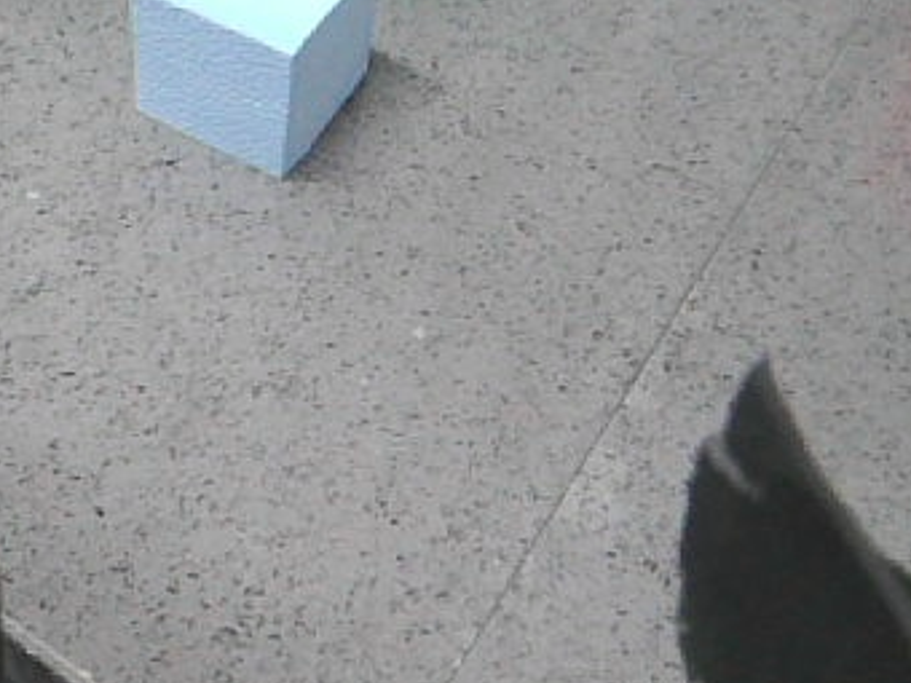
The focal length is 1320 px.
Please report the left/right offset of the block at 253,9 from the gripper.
left: 0.8 inches
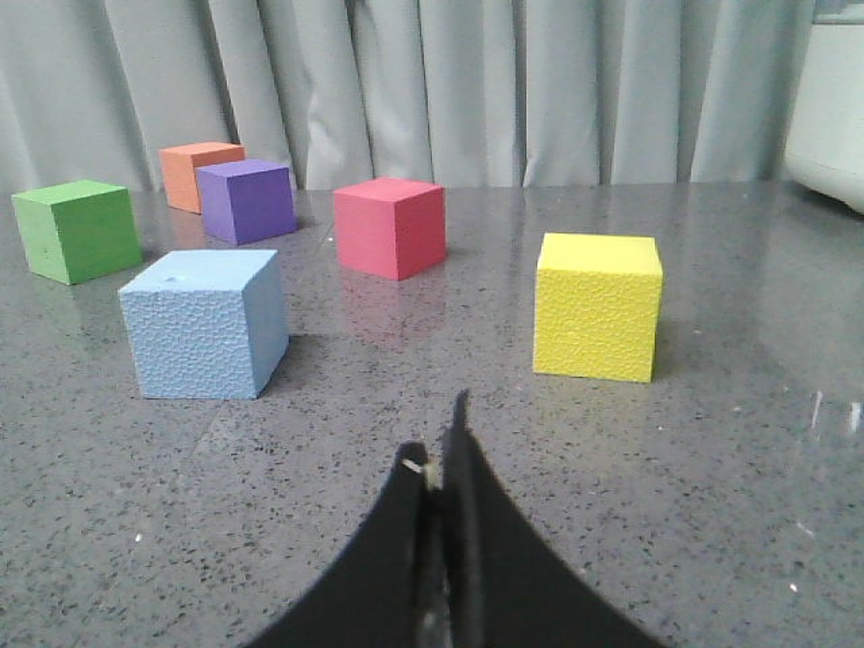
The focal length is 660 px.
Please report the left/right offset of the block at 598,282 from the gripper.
right: 3.1 inches
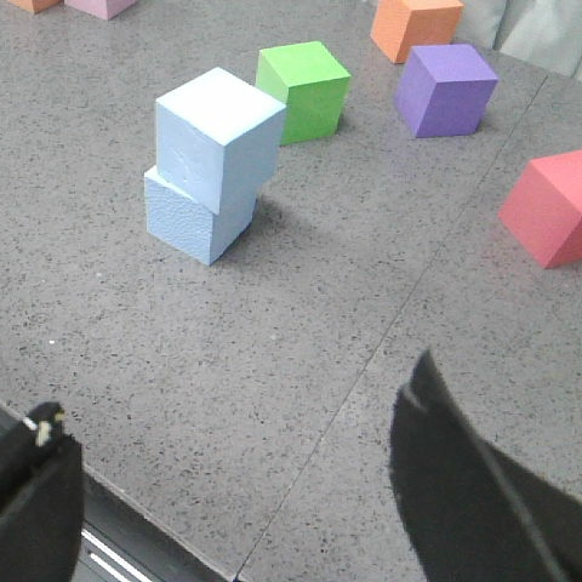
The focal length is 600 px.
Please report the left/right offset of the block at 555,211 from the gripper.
right: 9.6 inches
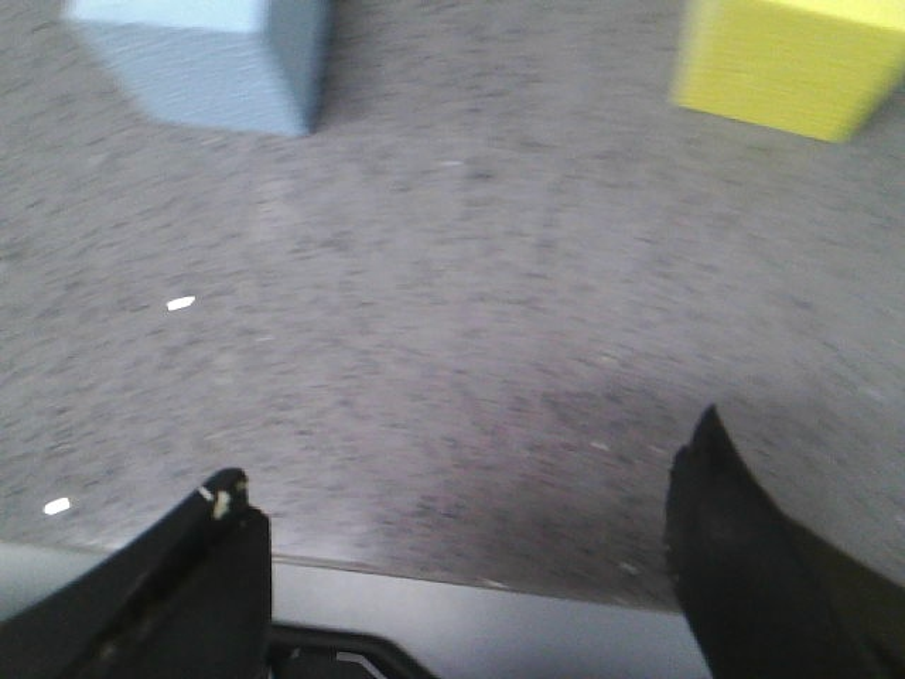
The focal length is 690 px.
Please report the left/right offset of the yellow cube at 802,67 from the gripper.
right: 4.4 inches
